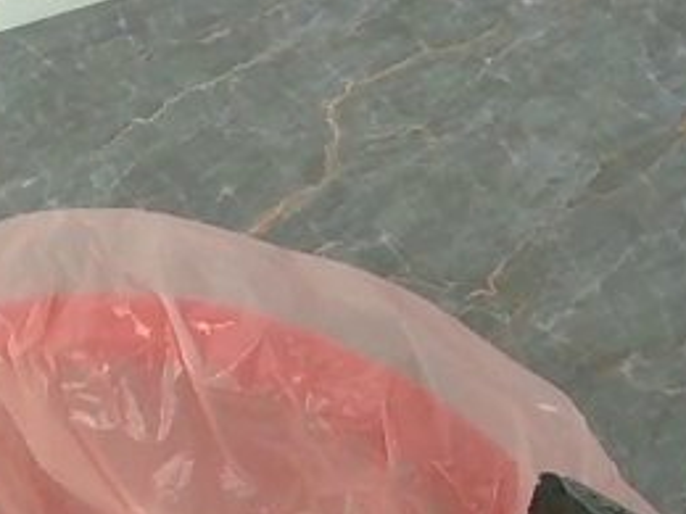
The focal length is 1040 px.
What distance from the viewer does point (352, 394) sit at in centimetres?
21.1

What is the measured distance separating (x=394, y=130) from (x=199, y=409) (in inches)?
12.00

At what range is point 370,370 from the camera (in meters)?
0.211

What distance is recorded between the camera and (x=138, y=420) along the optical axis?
0.222 m

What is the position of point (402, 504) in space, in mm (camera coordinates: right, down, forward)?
(13, 53, 217)

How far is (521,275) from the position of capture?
0.468 metres

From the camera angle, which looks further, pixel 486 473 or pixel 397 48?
pixel 397 48

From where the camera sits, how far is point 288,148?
504 millimetres

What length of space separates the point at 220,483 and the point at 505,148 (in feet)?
1.001

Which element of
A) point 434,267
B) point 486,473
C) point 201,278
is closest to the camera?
point 486,473

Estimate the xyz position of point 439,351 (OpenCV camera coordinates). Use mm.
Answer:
(20, 20, 218)

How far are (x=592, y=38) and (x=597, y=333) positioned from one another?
0.509 ft

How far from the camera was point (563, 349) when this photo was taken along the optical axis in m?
0.451

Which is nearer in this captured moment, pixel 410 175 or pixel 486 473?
pixel 486 473

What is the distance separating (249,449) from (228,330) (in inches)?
1.10

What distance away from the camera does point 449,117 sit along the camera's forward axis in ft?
1.666

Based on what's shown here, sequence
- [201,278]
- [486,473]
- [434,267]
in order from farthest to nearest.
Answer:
[434,267] > [201,278] > [486,473]

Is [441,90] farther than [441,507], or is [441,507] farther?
[441,90]

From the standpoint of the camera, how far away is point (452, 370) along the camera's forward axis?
0.701 feet

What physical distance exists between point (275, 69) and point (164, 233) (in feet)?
0.982

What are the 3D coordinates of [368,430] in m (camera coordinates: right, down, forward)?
(0.005, 0.036, 0.211)

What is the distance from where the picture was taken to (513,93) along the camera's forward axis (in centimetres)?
51.2

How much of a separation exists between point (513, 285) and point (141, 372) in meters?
0.274
